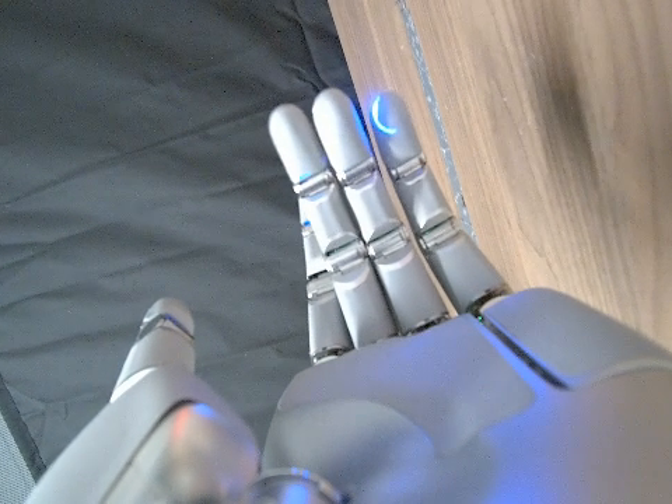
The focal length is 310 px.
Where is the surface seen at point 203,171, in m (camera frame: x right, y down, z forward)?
(-0.237, -0.132, 0.562)

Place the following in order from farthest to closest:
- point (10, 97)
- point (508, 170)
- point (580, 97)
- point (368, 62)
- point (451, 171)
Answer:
1. point (10, 97)
2. point (368, 62)
3. point (451, 171)
4. point (508, 170)
5. point (580, 97)

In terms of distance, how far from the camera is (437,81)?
267mm

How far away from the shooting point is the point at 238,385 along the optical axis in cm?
60.6

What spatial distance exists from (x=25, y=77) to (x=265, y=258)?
487 mm

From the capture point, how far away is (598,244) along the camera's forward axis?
0.161 metres

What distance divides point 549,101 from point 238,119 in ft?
1.654

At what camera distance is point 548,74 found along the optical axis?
0.518ft

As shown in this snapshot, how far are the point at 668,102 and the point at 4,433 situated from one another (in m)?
0.948

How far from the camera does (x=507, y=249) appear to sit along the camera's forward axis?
246 millimetres

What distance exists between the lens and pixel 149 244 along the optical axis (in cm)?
57.5

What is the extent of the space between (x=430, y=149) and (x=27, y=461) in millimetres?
876

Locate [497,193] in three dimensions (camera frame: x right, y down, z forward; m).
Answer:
(0.122, -0.040, 0.235)

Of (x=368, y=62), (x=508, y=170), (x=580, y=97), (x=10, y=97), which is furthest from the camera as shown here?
(x=10, y=97)

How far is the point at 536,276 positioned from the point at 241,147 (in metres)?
0.496

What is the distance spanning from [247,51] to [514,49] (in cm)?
49.8

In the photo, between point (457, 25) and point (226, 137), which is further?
point (226, 137)

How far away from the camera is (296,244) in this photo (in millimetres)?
580

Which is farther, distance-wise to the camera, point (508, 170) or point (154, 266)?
point (154, 266)

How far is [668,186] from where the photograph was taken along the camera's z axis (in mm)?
121

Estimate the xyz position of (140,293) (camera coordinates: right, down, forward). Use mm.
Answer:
(-366, 72, 585)

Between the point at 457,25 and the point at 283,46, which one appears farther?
the point at 283,46

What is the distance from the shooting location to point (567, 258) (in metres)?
0.185
